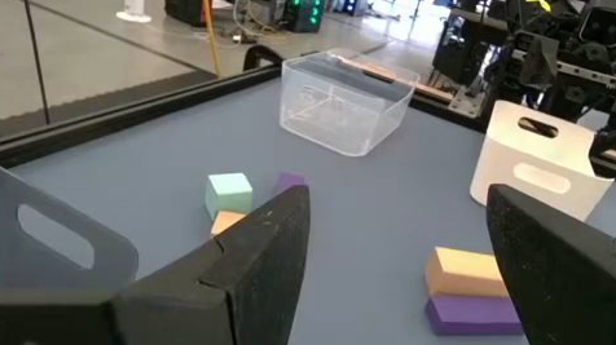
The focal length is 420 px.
Seen from the camera, of the teal cube at (x=228, y=186) and the purple block at (x=461, y=315) the further one is the teal cube.
The width of the teal cube at (x=228, y=186) is 4 centimetres.
